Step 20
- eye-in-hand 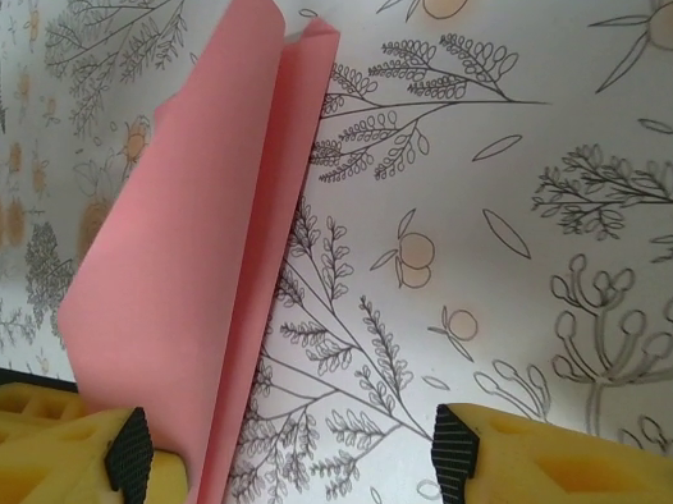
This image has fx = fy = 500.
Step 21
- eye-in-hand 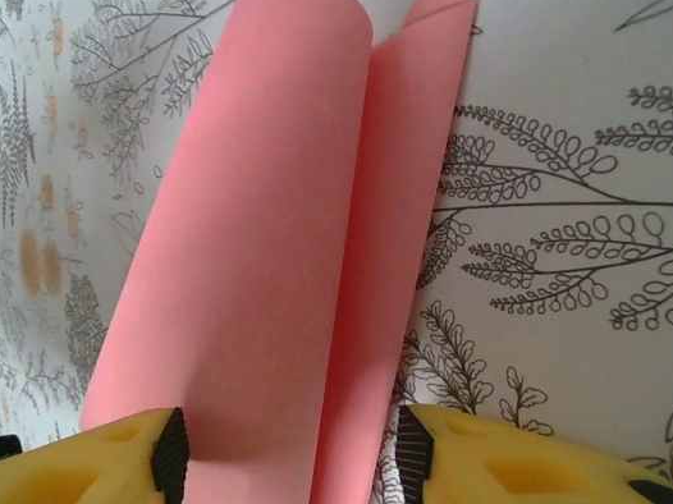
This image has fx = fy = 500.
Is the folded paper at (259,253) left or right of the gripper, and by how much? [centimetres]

Left: 0.6 cm

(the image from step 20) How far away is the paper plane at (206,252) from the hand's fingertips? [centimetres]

Approximately 5.1 cm

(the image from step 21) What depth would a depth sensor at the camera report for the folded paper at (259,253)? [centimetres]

Approximately 9.1 cm

